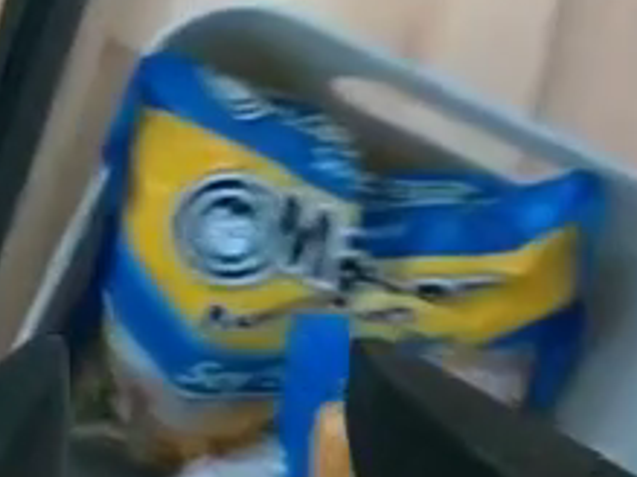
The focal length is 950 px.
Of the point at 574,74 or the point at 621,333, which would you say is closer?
the point at 621,333

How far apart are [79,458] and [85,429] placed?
0.011 metres

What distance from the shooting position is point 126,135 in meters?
0.179

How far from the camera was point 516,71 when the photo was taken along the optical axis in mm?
283

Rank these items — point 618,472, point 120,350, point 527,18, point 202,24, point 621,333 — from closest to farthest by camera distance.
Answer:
point 618,472 < point 202,24 < point 120,350 < point 621,333 < point 527,18

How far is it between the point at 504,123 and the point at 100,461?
128mm

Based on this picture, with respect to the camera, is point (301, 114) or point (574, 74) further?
point (574, 74)

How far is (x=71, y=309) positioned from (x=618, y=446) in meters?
0.128

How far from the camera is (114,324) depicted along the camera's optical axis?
8.09 inches

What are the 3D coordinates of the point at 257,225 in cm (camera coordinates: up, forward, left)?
(0.3, 18.4, 1.2)

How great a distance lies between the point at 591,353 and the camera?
9.90 inches

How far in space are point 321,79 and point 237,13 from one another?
2.5 cm

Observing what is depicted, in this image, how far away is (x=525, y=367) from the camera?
24.5cm

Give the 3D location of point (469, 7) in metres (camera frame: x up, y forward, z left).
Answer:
(0.066, 0.281, -0.041)

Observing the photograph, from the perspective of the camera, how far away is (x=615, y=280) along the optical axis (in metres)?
0.234

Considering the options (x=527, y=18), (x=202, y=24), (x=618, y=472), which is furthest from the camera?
(x=527, y=18)

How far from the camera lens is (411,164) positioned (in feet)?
0.722

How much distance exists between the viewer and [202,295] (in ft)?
0.618

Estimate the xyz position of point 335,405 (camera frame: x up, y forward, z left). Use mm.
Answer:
(-28, 160, -2)

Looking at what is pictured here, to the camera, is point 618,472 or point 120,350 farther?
point 120,350

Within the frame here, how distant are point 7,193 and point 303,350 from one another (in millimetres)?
108

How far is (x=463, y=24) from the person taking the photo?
0.280m

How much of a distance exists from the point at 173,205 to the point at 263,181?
18 mm
